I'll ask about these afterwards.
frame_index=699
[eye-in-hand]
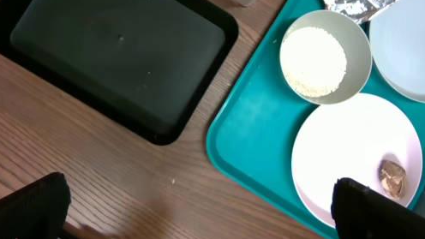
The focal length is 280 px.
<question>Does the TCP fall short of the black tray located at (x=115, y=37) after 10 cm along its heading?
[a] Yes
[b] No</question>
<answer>a</answer>
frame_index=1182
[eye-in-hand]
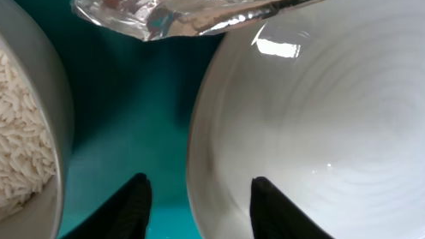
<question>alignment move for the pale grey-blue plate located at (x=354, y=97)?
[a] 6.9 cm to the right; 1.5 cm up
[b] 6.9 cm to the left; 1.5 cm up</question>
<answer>a</answer>
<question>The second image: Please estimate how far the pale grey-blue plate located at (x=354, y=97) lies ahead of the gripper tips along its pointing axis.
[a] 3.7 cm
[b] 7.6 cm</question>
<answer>a</answer>
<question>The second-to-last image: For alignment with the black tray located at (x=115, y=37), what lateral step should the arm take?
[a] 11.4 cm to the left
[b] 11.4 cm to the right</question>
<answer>a</answer>
